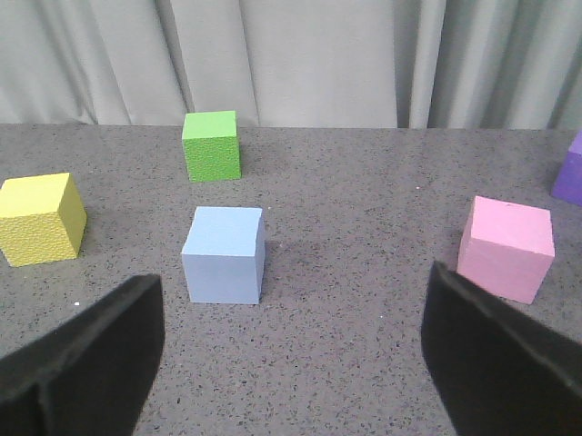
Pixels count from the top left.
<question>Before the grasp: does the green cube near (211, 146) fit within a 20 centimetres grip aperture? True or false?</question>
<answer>true</answer>
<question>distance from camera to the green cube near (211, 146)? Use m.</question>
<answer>Maybe 0.507 metres.</answer>
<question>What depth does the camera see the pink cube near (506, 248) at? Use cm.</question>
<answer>Maybe 36.0 centimetres.</answer>
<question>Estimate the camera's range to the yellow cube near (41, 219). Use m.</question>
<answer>About 0.402 metres.</answer>
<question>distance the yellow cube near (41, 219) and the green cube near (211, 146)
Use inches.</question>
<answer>Looks like 7.3 inches.</answer>
